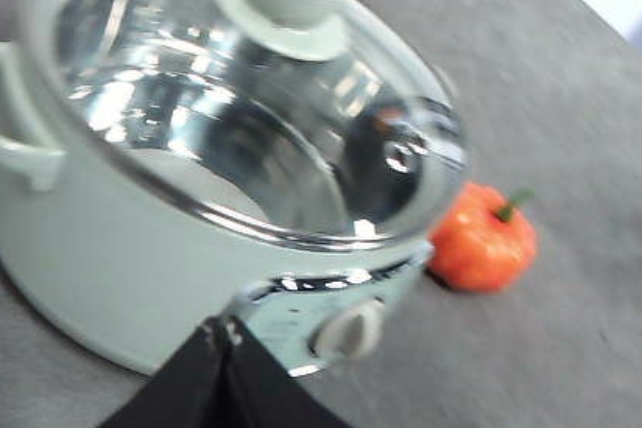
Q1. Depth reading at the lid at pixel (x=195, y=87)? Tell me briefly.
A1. It's about 466 millimeters away.

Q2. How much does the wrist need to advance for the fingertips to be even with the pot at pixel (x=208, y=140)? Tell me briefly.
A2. About 355 millimeters.

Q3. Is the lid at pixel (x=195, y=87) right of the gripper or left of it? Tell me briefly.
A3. Hmm, left.

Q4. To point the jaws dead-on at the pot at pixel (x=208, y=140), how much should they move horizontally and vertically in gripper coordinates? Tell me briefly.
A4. It's 9 millimeters left and 62 millimeters down.

